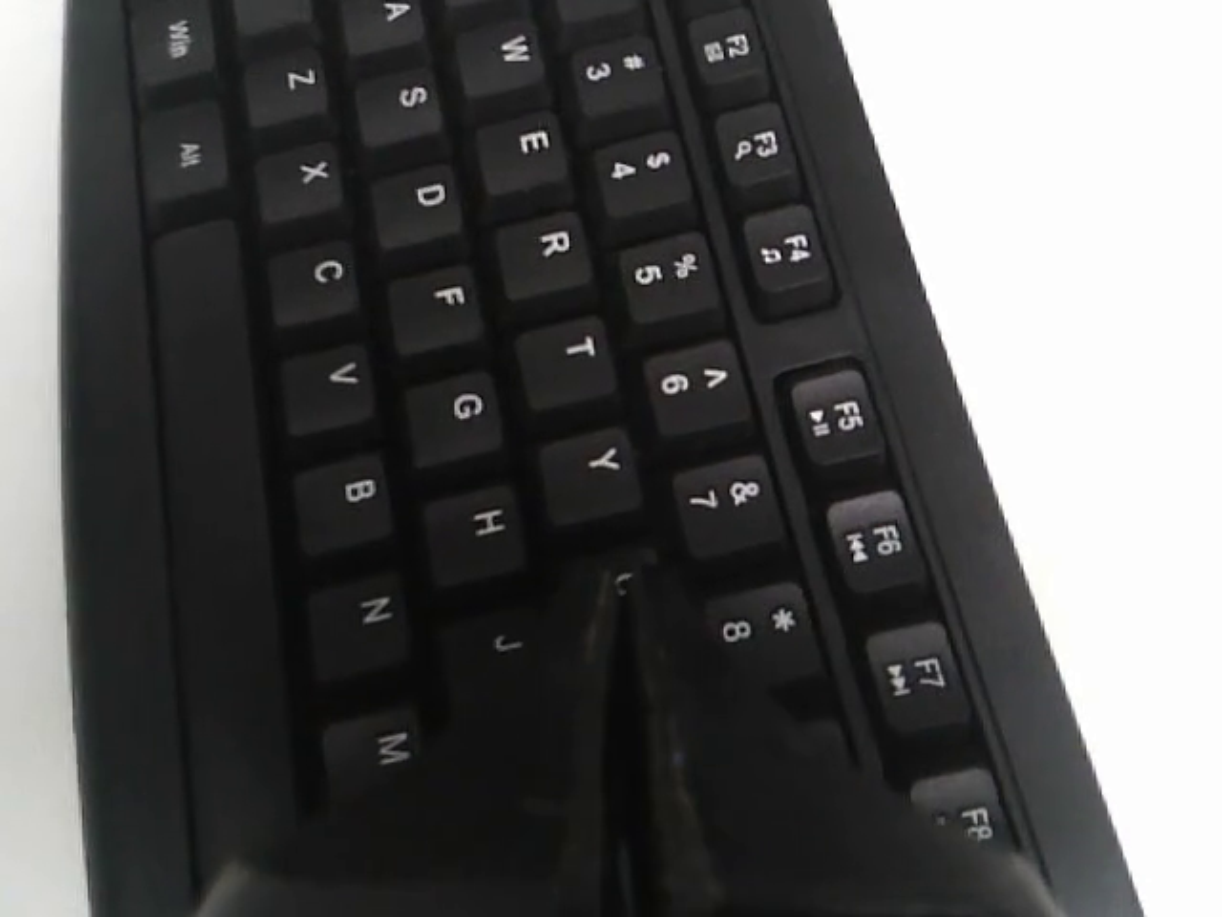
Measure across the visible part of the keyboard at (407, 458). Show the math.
Physical size ≈ 14.7 cm
Endpoints: (67, 458), (980, 458)
Size in the image = 980 - 67 = 913 px
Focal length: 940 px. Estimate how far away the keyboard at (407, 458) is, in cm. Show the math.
Depth = focal length · physical size / size in the image = 940 · 14.7 / 913 = 15.1 cm
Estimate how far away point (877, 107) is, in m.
0.178
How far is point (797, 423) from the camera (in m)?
0.142
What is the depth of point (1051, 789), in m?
0.127
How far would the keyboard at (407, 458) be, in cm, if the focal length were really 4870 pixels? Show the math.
Depth = focal length · physical size / size in the image = 4870 · 14.7 / 913 = 78.4 cm
